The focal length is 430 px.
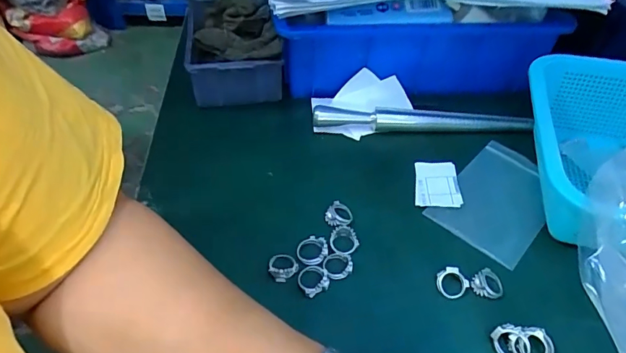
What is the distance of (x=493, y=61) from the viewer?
1.436ft

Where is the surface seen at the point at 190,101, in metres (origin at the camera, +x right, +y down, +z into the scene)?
(-0.132, -0.081, 0.468)

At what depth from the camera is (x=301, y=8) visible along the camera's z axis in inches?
15.82

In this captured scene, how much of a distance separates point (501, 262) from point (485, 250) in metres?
0.014

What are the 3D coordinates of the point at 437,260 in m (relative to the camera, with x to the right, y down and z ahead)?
(0.094, 0.063, 0.328)

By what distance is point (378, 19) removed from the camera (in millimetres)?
413

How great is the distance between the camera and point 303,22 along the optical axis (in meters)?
0.424

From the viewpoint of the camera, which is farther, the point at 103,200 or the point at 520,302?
the point at 520,302

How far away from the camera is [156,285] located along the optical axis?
0.249 meters

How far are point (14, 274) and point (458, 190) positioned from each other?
319mm

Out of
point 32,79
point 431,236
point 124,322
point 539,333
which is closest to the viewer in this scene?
point 32,79

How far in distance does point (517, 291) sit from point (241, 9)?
1.398ft

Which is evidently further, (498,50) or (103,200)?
(498,50)

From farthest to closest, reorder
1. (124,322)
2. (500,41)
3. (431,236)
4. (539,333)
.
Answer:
1. (500,41)
2. (431,236)
3. (539,333)
4. (124,322)

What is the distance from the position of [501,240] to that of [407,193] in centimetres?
8.3

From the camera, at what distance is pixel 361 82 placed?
1.444ft

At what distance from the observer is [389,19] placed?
0.412 metres

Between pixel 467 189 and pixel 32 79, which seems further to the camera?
pixel 467 189

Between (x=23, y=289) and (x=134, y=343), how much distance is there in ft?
0.204

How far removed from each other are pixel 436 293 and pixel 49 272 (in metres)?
0.247

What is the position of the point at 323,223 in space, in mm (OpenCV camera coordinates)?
(9, 39, 355)

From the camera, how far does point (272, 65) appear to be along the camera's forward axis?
43.5 cm

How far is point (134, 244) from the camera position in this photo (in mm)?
268
